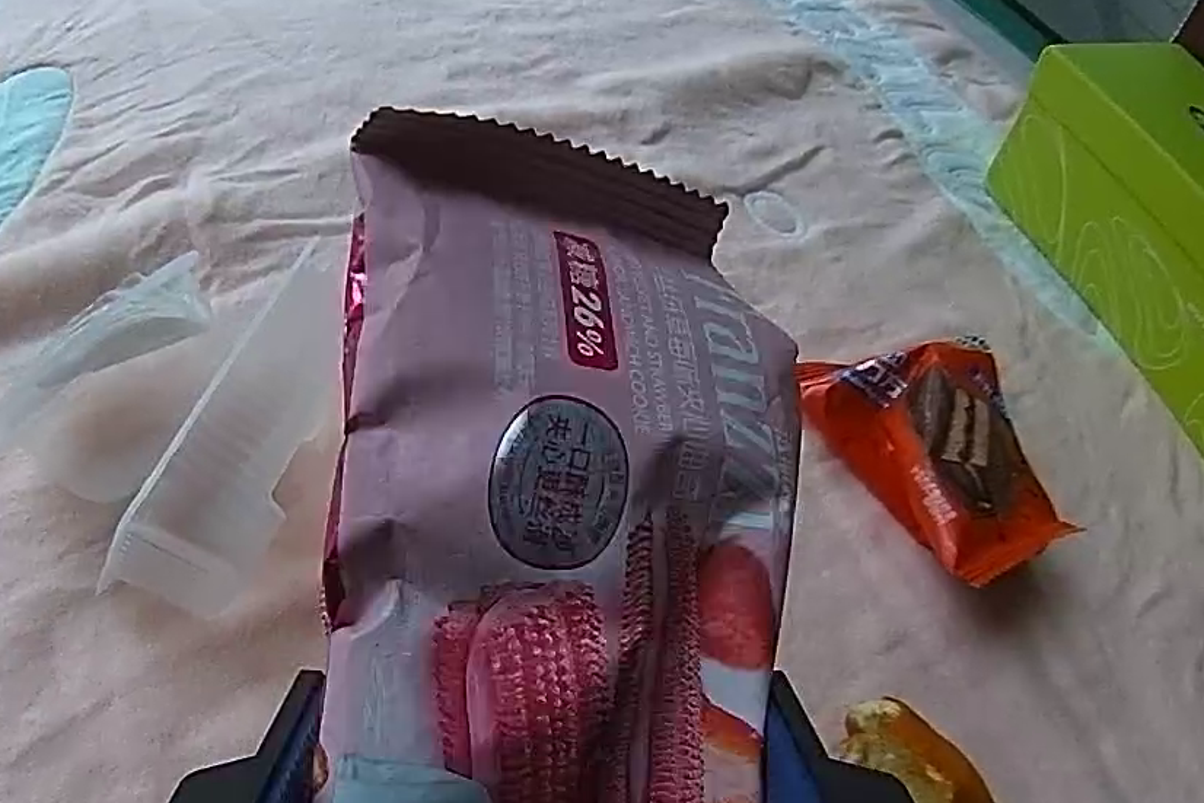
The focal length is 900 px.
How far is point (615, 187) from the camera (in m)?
0.124
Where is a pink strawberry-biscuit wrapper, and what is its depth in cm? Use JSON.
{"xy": [560, 583], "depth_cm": 10.4}
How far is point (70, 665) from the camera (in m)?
0.185
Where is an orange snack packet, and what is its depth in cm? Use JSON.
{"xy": [939, 459], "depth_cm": 23.6}
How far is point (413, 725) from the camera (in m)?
0.099
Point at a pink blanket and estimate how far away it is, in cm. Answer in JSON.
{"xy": [276, 29], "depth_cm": 34.2}
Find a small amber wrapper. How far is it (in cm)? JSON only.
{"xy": [917, 758], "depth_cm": 19.0}
